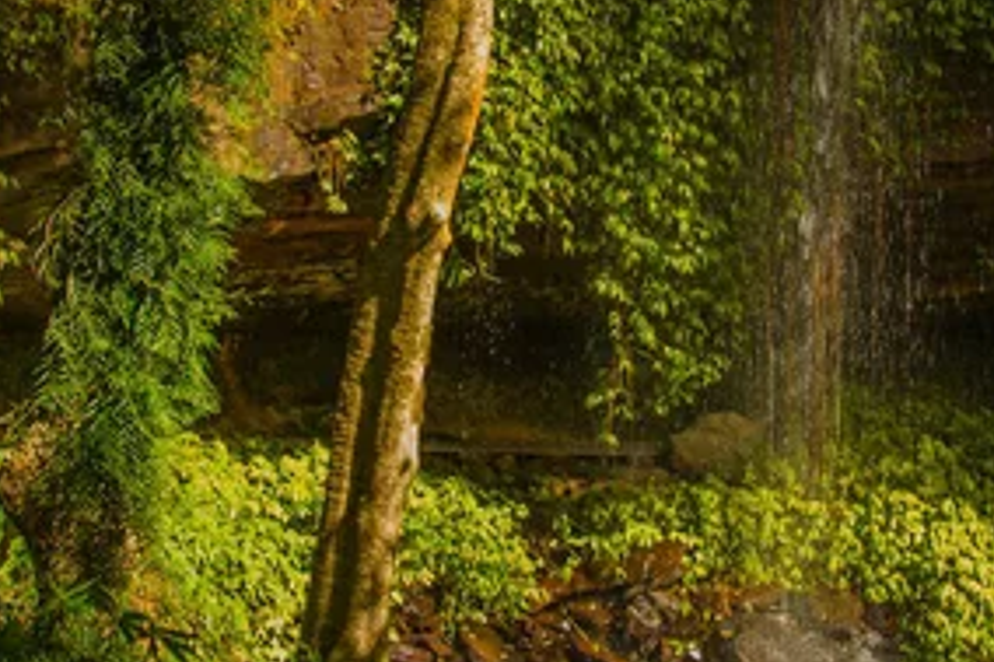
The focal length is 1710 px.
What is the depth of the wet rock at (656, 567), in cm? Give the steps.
Edge pixels: (625, 564), (687, 564)
Real size ~ 33.7 cm
Size in the image = 687 - 625 = 62 px
Depth = focal length * real size / size in the image = 1710 * 33.7 / 62 = 929.5 cm
